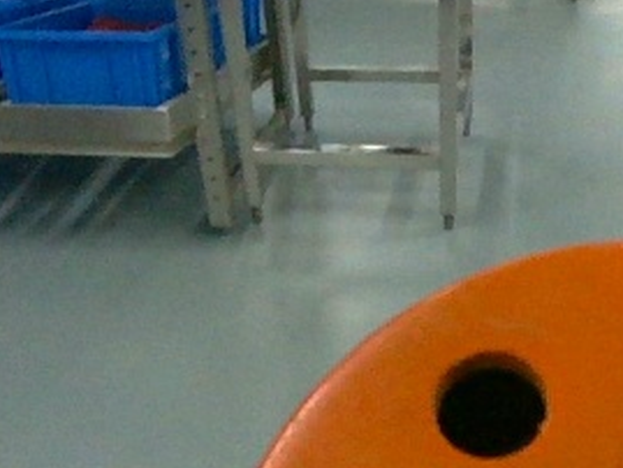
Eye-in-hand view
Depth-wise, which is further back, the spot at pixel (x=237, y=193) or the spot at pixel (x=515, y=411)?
the spot at pixel (x=237, y=193)
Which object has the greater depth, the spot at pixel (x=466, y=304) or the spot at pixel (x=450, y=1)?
the spot at pixel (x=450, y=1)
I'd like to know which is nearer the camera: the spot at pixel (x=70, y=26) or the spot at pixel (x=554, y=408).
the spot at pixel (x=554, y=408)
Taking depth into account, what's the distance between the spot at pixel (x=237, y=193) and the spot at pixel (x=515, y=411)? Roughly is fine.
93 in
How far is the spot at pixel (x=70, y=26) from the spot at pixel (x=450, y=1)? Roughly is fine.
37 in
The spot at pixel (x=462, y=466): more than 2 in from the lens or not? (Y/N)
Y
